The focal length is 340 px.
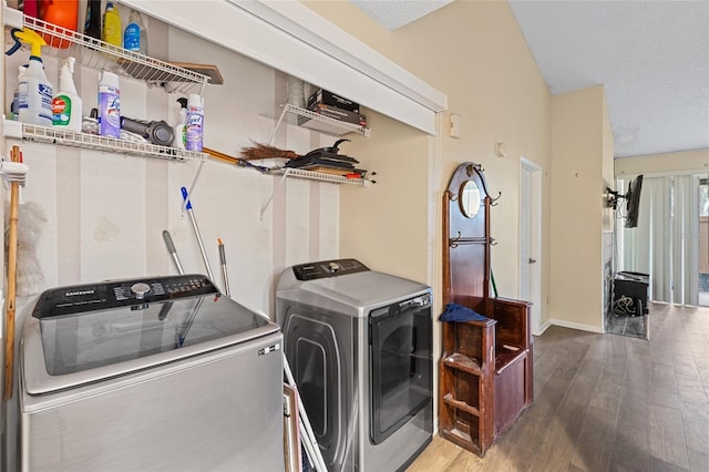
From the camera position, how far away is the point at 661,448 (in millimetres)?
2113

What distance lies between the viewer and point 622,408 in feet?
8.43

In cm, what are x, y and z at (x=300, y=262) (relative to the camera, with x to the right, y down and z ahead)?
(-36, 17, 226)

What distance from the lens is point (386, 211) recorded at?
2.35 meters

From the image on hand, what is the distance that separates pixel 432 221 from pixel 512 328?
3.82ft

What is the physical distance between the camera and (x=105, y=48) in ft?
3.78

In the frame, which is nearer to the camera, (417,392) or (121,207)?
(121,207)

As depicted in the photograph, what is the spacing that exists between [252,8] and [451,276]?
1.89 meters

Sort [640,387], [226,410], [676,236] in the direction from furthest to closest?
[676,236] → [640,387] → [226,410]

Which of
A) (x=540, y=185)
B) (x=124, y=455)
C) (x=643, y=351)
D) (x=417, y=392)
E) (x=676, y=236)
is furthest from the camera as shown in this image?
(x=676, y=236)

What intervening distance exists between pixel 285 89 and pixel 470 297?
1.97 m

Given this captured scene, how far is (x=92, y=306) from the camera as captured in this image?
3.96 feet

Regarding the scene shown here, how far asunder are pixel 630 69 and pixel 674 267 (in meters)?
4.48

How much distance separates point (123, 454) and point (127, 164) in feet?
3.85

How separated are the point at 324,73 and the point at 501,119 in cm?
240

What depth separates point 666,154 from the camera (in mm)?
6555

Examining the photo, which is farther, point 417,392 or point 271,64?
point 417,392

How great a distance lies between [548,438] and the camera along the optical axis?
221 centimetres

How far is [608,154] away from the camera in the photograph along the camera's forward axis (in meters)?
5.09

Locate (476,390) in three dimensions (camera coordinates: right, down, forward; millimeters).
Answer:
(769, 971, 2143)

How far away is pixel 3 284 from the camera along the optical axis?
3.25 ft

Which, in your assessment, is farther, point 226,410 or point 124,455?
point 226,410

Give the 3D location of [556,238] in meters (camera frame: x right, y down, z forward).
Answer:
(2.87, 0.04, 4.83)
